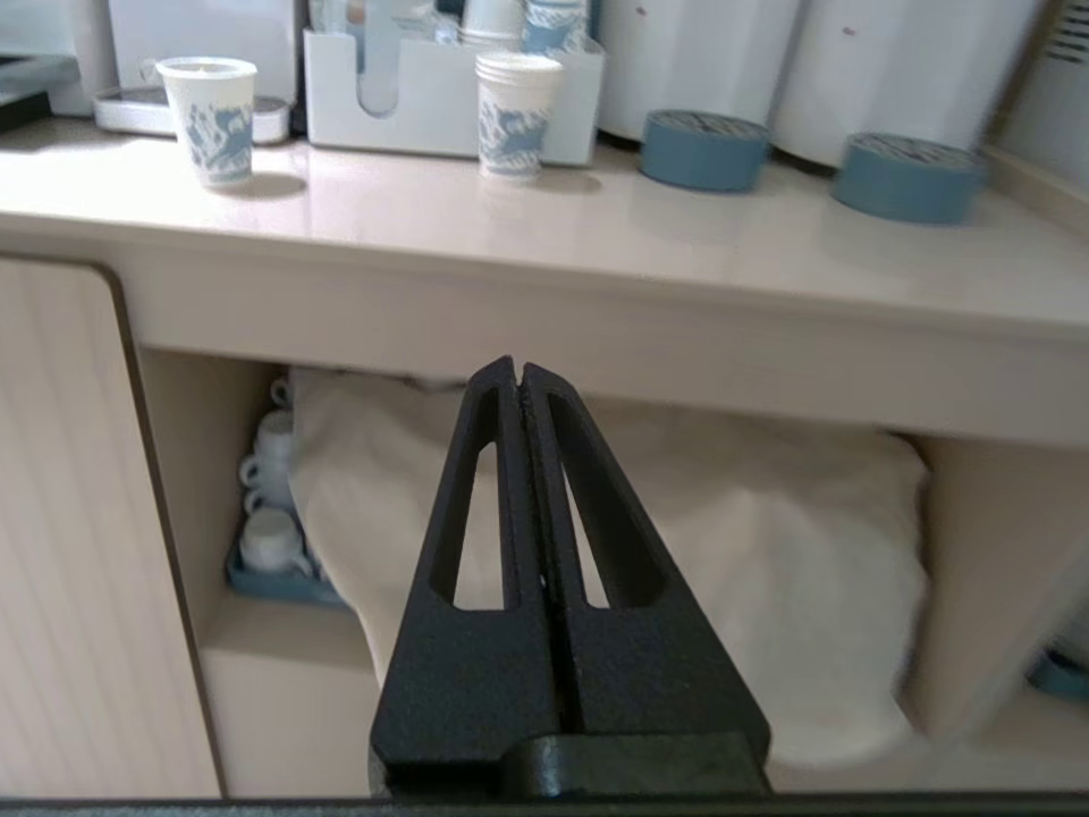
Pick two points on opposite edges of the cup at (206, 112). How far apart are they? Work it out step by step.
Physical span ~ 10.9 cm
Edge pixels: (206, 57), (206, 187)
Apparent span = 187 - 57 = 130 px
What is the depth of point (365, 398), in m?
0.86
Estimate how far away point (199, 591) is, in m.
0.80
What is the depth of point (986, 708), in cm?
73.3
